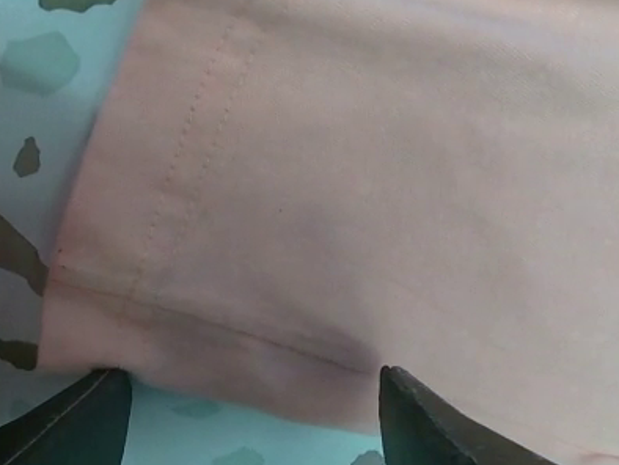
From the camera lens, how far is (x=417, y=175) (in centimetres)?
14.8

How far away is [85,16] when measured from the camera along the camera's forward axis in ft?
0.406

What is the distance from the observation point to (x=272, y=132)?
13.8 centimetres

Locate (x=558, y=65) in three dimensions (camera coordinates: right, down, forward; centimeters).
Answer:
(5.8, -3.9, 14.7)

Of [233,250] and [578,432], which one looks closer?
[233,250]

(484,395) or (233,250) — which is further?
(484,395)

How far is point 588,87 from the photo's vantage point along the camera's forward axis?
15.0 centimetres

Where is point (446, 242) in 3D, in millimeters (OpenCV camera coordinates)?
(34, 3, 155)

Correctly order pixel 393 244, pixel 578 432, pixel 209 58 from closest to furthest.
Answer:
pixel 209 58 < pixel 393 244 < pixel 578 432

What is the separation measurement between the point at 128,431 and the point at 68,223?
0.167 feet

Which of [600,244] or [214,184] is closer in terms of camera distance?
[214,184]

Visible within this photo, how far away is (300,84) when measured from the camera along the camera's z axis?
13.7 centimetres

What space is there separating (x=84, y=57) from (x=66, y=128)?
15mm

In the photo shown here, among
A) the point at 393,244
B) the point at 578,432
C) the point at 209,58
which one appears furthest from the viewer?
the point at 578,432

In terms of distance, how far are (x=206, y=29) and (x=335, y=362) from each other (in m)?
0.086

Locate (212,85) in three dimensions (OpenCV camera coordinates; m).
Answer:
(-0.021, -0.031, 0.133)

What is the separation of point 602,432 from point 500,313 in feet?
0.190

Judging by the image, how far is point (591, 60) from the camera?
0.488ft

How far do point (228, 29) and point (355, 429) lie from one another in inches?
4.21

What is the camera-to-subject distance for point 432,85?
0.143 m

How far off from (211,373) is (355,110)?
0.239ft

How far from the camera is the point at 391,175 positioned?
14.7 centimetres

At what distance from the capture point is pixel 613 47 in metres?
0.149
